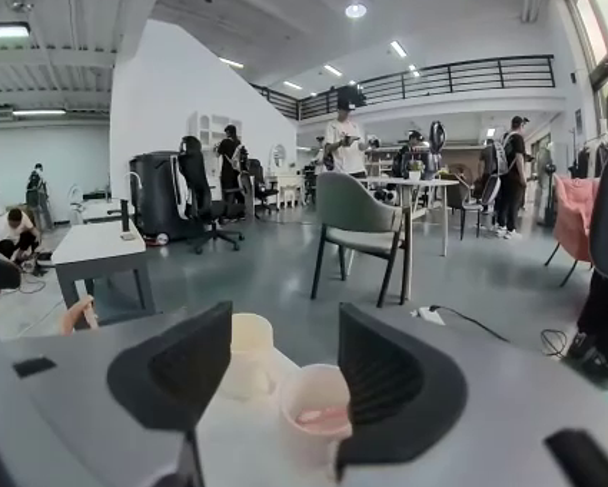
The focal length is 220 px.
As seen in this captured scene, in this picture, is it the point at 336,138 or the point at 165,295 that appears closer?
the point at 165,295

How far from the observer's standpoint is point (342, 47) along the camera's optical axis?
484.1cm

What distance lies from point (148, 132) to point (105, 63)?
121.7 cm

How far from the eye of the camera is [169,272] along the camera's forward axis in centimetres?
160.6

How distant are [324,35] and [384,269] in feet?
23.939

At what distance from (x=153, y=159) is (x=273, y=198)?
308.4 cm

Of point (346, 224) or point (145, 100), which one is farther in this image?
point (145, 100)

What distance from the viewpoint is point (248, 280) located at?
161.8 cm

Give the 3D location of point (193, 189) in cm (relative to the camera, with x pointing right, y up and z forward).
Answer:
(-107.9, 49.8, 189.9)

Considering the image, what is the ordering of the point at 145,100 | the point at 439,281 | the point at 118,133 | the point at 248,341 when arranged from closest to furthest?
the point at 248,341
the point at 439,281
the point at 118,133
the point at 145,100

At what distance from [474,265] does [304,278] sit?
1.558 meters

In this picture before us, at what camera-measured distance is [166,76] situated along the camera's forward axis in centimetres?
242.1

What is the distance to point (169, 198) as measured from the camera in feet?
7.096

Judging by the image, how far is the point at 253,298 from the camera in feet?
4.538

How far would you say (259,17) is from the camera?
4.327 meters

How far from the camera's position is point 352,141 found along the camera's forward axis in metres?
1.962

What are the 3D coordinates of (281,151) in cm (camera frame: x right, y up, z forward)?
(-53.7, 221.4, 484.6)

